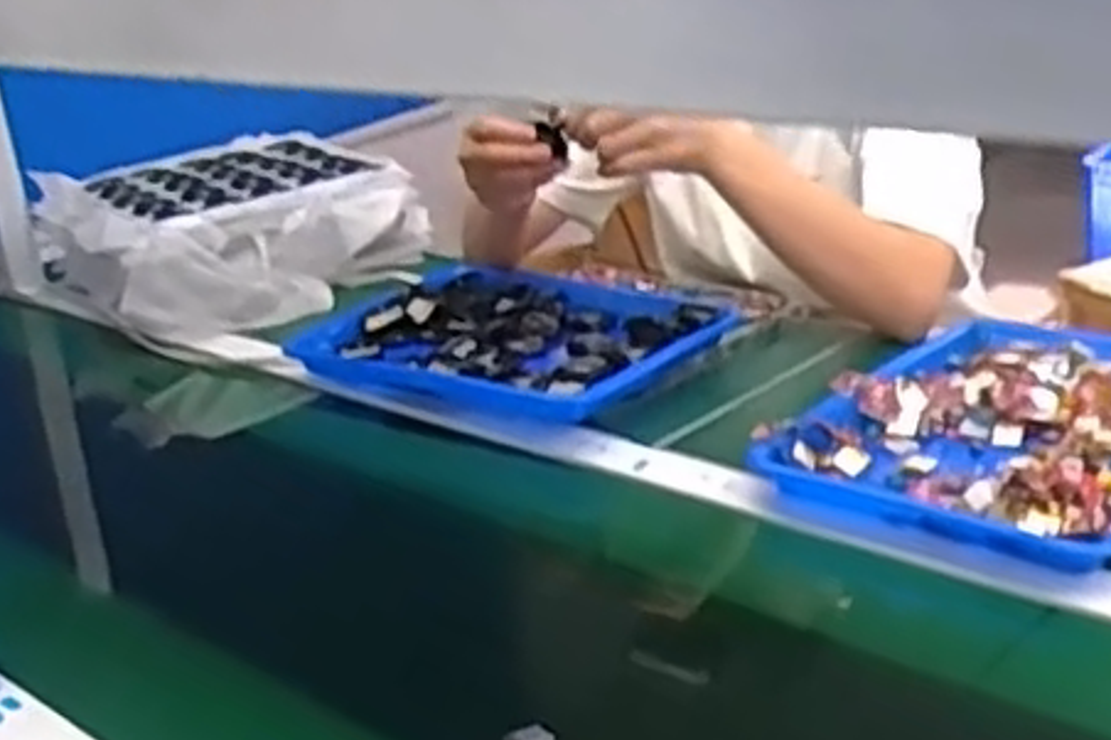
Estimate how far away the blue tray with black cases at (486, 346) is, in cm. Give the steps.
Edge pixels: (284, 346), (742, 315)
Physical size ≈ 39.9 cm
Size in pixels = √((742 − 284)² + (346 − 315)²) = 459 px
Focal length ≈ 1410 px
Depth = focal length × physical size ÷ size in pixels = 1410 × 39.9 ÷ 459 = 122.6 cm
